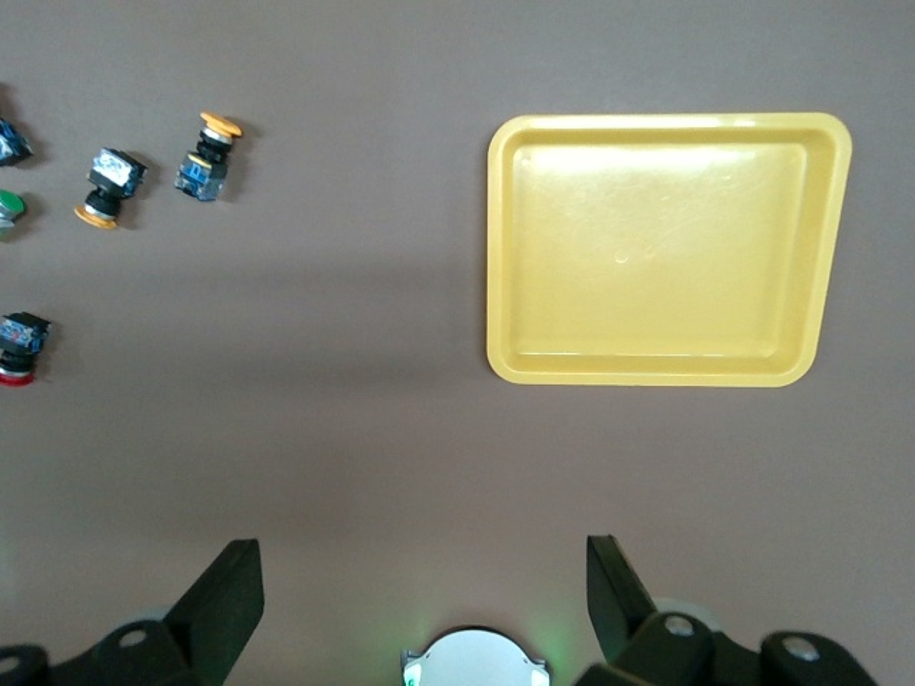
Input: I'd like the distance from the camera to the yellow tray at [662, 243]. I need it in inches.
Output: I'd say 22.0 inches.
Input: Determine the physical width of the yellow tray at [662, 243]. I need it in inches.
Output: I'd estimate 12.9 inches.
